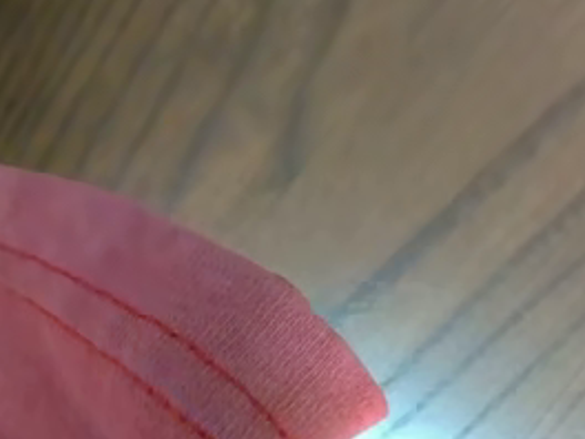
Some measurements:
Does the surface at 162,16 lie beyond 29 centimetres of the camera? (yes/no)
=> no
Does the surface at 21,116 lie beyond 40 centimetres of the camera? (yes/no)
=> no
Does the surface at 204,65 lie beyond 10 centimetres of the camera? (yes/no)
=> yes
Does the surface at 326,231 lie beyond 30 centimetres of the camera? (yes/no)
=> no
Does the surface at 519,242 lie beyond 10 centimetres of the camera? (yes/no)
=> yes
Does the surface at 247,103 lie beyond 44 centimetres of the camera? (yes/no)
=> no
